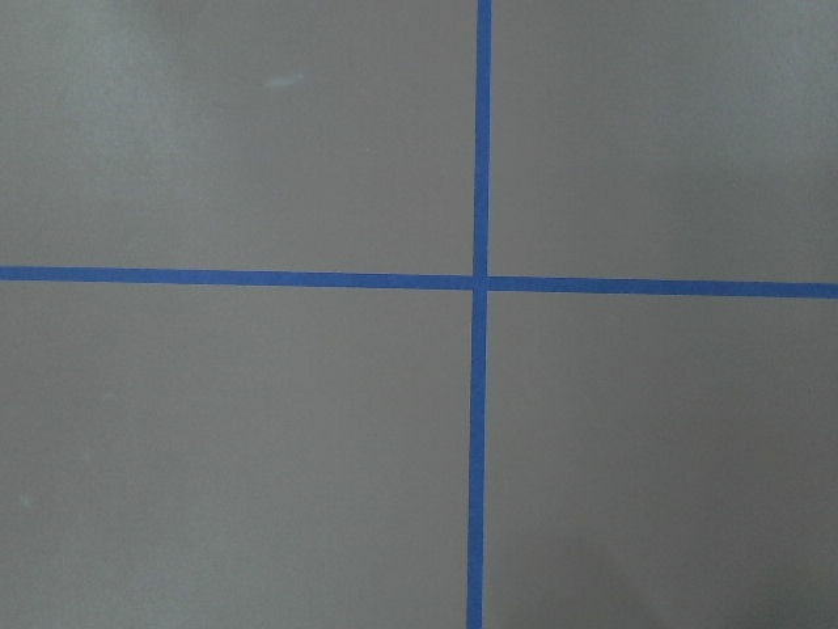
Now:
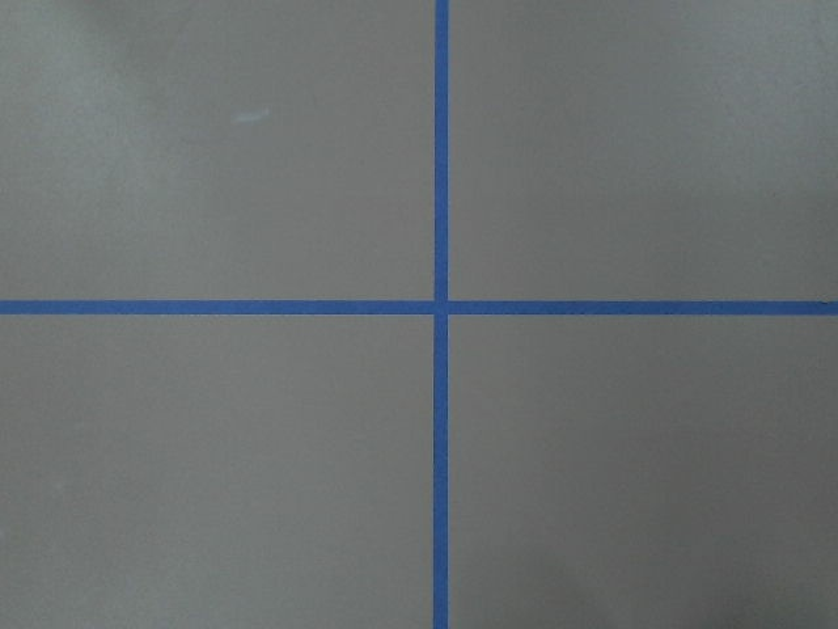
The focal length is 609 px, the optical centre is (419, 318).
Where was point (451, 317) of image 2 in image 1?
[490, 294]
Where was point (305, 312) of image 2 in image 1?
[339, 285]
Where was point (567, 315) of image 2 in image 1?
[611, 293]
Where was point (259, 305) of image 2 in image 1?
[292, 278]
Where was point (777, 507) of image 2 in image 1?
[823, 496]
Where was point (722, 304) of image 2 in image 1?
[773, 285]
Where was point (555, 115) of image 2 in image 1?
[603, 84]
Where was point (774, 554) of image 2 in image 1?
[819, 544]
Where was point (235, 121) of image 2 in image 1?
[268, 85]
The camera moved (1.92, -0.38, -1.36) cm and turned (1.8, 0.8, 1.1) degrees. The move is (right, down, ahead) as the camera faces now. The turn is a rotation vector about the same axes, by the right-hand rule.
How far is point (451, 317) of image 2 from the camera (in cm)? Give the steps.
In image 1: (490, 294)
Lens distortion: small
Corrected for the turn = (490, 294) rotated by (-1.8, -0.8, -1.1) degrees = (481, 312)
Disparity in x = 481 - 451 = 30 px
Pixels from centre = 481 - 419 = 62 px
Depth = (focal length · move right - pixels from centre · move ahead) / disparity = (609 · 1.92 - 62 · (-1.36)) / 30 = (1169.28 - (-84.32)) / 30 = 1253.6 / 30 = 41.8 cm
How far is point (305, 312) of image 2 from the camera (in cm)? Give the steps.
In image 1: (339, 285)
Lens distortion: small
Corrected for the turn = (339, 285) rotated by (-1.8, -0.8, -1.1) degrees = (330, 306)
Disparity in x = 330 - 305 = 25 px
Pixels from centre = 330 - 419 = -89 px
Depth = (focal length · move right - pixels from centre · move ahead) / disparity = (609 · 1.92 - (-89) · (-1.36)) / 25 = (1169.28 - 121.04) / 25 = 1048.24 / 25 = 41.9 cm
